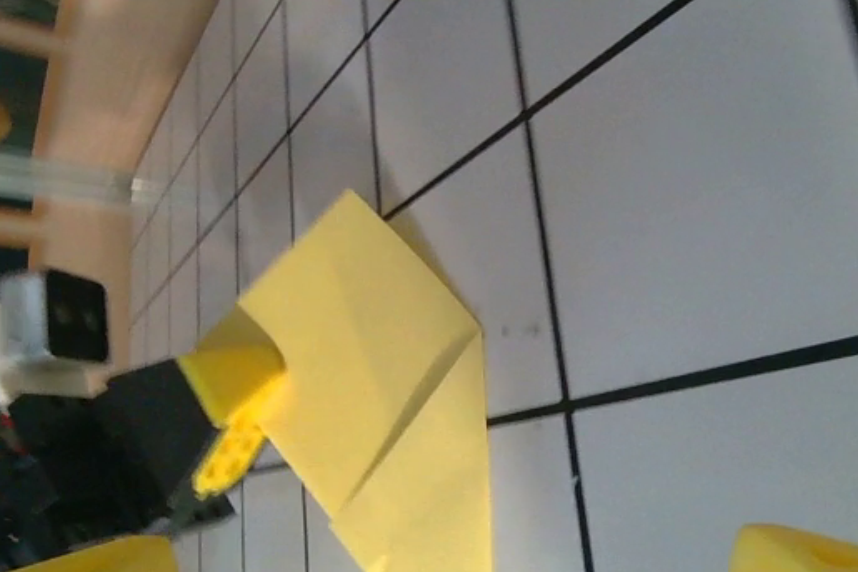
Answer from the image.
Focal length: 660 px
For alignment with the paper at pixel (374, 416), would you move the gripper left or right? Easy: left.
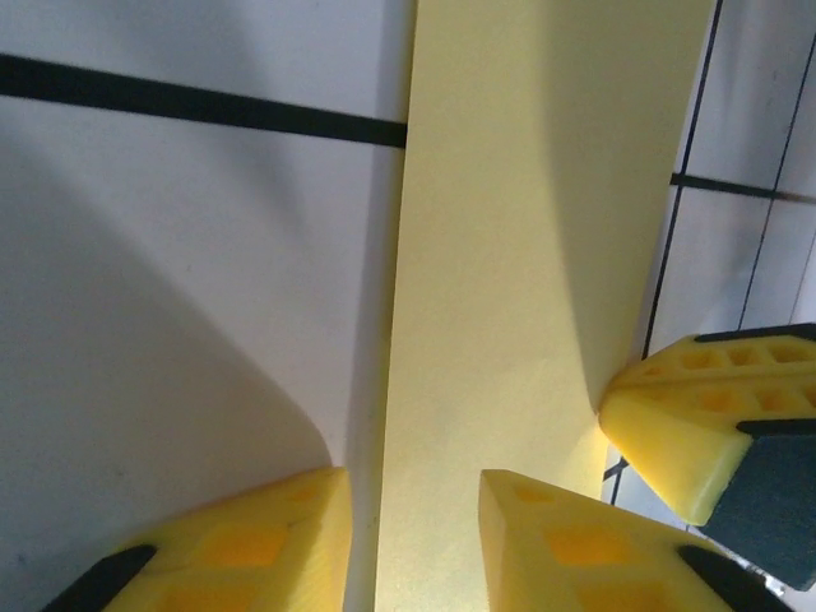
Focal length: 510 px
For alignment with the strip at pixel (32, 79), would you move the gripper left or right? Easy: left.
